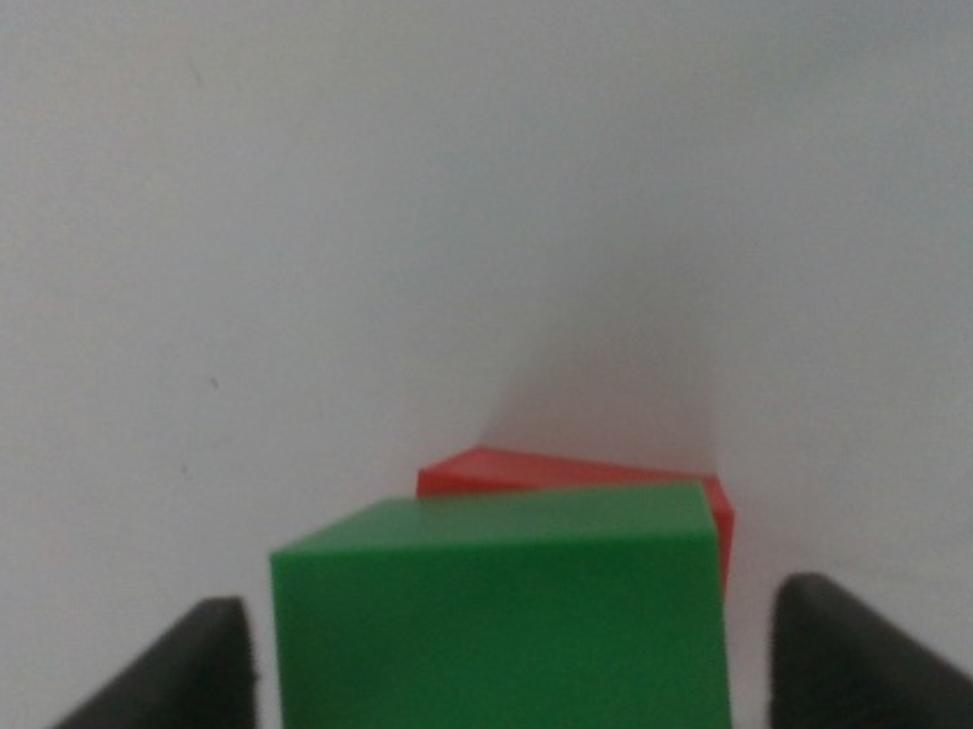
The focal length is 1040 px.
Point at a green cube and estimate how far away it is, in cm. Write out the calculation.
Position in the image: (504, 663)
Endpoints: (282, 673), (723, 648)
Size in pixels = √((723 − 282)² + (673 − 648)²) = 442 px
Actual size ≈ 4.7 cm
Depth = focal length × actual size ÷ size in pixels = 1040 × 4.7 ÷ 442 = 11.1 cm
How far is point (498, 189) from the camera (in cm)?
20.6
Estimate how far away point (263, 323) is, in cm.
21.3
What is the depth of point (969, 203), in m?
0.193
